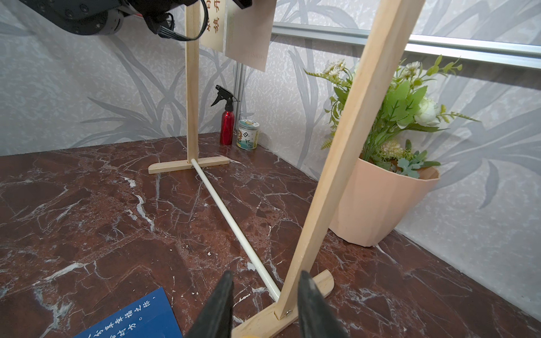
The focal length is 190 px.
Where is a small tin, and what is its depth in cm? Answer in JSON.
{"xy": [248, 127], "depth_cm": 69.0}
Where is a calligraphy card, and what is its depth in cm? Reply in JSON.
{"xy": [145, 319], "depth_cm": 23.9}
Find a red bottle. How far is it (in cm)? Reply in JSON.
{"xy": [224, 94], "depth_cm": 66.1}
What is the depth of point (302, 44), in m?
0.618
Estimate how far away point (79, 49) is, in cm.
49.3
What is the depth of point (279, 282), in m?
0.318
